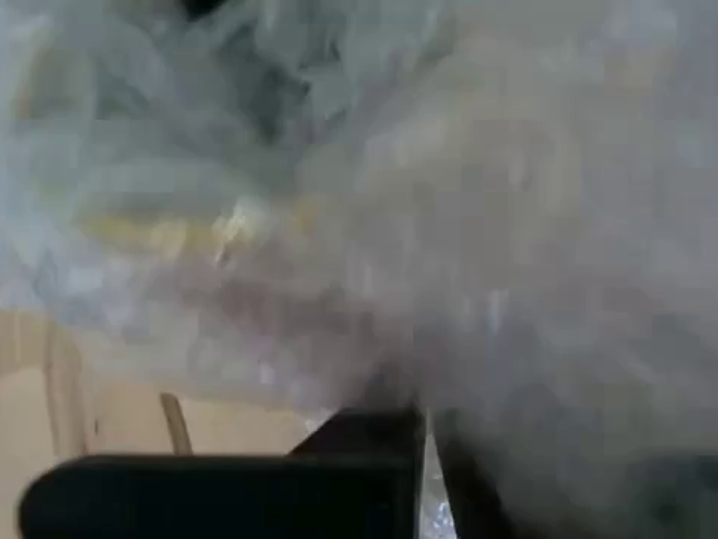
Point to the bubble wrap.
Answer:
(419,381)

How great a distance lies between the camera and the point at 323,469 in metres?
0.034

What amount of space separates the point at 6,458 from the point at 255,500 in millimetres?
182

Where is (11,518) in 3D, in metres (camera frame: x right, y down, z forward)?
(-0.110, 0.079, 0.160)

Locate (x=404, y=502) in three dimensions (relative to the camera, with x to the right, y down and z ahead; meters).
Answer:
(0.003, 0.017, 0.035)

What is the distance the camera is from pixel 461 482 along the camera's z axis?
78 millimetres

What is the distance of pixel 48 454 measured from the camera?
0.553ft

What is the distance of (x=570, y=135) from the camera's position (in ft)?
0.428

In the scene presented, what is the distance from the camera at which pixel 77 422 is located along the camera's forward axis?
0.565 feet

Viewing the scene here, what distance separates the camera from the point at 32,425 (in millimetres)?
175

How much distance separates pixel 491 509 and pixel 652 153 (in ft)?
0.356

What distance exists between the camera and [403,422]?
0.210 feet

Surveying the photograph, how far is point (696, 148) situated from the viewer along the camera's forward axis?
0.415 ft
